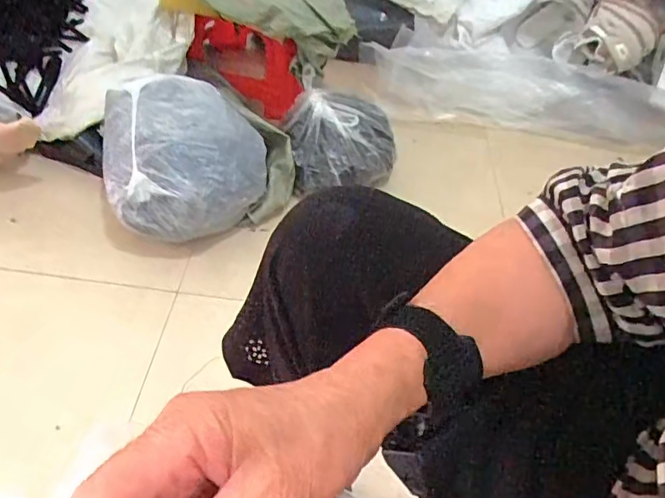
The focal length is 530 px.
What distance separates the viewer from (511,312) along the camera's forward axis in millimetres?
296

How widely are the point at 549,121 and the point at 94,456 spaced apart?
42.86 inches

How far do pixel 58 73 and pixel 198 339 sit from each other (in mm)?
759

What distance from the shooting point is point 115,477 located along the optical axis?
0.180m

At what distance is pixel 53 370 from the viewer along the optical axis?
78.9 cm

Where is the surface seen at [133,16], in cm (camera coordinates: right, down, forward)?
(-45.6, -53.4, 121.7)

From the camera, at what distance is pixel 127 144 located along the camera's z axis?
90.4 centimetres

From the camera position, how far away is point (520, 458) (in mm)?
365

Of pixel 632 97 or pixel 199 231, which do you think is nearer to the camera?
pixel 199 231

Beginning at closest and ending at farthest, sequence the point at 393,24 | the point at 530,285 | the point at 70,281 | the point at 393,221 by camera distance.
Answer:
the point at 530,285 < the point at 393,221 < the point at 70,281 < the point at 393,24

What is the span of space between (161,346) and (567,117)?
97.4 cm

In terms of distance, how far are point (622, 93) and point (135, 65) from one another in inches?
41.12

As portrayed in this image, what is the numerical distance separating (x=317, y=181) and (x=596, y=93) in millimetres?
655

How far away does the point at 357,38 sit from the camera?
120.5 centimetres

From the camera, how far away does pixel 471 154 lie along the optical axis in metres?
1.165

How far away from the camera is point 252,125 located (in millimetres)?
1048

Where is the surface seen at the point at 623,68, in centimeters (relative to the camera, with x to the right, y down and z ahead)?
(66.1, -40.9, 120.4)

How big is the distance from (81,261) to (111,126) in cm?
25.2

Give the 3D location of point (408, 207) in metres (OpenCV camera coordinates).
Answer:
(0.056, -0.030, 0.389)

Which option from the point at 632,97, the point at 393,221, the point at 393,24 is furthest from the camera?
the point at 393,24

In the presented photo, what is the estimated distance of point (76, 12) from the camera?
3.952ft

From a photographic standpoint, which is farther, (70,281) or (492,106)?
(492,106)

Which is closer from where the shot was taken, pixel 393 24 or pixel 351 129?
pixel 351 129
